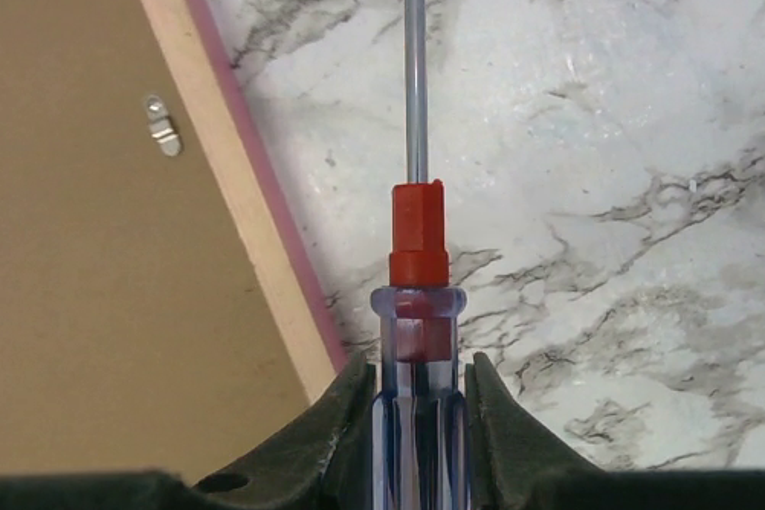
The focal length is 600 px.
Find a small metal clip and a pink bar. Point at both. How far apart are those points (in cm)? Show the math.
Small metal clip: pixel (162, 125), depth ≈ 22.6 cm
Pink bar: pixel (205, 17), depth ≈ 22.0 cm
Offset in the image plane ≈ 4.3 cm
Depth offset = 22.6 - 22.0 = 0.6 cm
Total distance = √(offset in the image plane² + depth offset²) = √(4.3² + 0.6²) = 4.3 cm
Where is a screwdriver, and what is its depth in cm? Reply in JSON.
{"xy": [419, 406], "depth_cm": 13.1}
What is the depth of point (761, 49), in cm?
21.8
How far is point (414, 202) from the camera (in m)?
0.136
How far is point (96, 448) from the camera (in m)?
0.257
